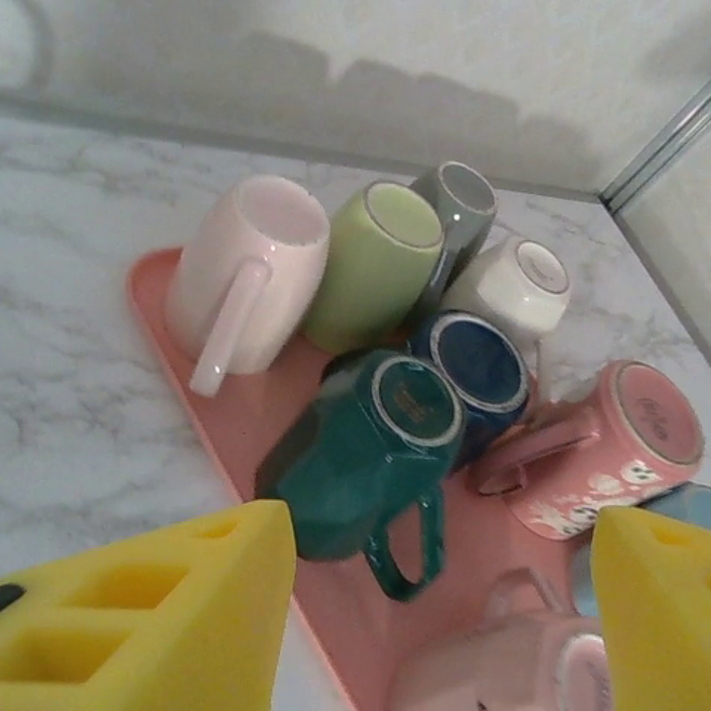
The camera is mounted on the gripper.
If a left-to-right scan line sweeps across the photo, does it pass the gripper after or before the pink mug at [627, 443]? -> before
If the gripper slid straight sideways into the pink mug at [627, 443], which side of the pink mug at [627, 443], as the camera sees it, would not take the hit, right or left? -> right
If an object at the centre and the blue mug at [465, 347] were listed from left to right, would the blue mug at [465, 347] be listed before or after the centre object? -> after
